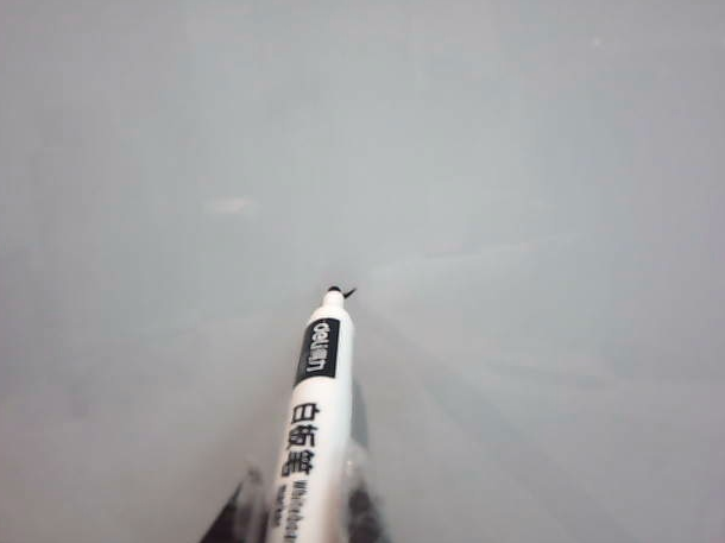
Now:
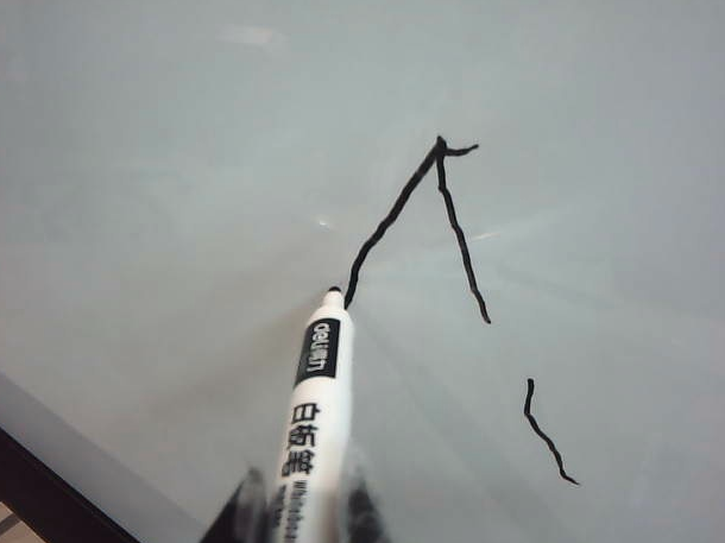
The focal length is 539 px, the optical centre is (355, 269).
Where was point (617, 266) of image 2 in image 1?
[491, 358]
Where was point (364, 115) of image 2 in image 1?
[290, 274]
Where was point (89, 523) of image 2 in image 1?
out of view
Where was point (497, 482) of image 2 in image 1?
out of view
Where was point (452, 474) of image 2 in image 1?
out of view
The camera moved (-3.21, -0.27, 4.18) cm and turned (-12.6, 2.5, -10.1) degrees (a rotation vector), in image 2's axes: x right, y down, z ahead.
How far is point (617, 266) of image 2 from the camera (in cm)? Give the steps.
Match in image 1: (491, 358)
Lens distortion: small
Without the rotation = (491, 358) rotated by (12.6, -2.5, 10.1) degrees = (457, 259)
Parallax in x = 457 - 617 = -160 px
Pixels from centre = 457 - 355 = 102 px
Depth = (focal length * move right - pixels from centre * move ahead) / parallax = (539 * (-3.21) - 102 * 4.18) / (-160) = (-1730.19 - 426.36) / (-160) = -2156.55 / (-160) = 13.5 cm
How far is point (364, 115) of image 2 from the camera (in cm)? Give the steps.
Match in image 1: (290, 274)
Lens distortion: small
Without the rotation = (290, 274) rotated by (12.6, -2.5, 10.1) degrees = (275, 140)
Parallax in x = 275 - 364 = -89 px
Pixels from centre = 275 - 355 = -80 px
Depth = (focal length * move right - pixels from centre * move ahead) / parallax = (539 * (-3.21) - (-80) * 4.18) / (-89) = (-1730.19 - (-334.4)) / (-89) = -1395.79 / (-89) = 15.7 cm
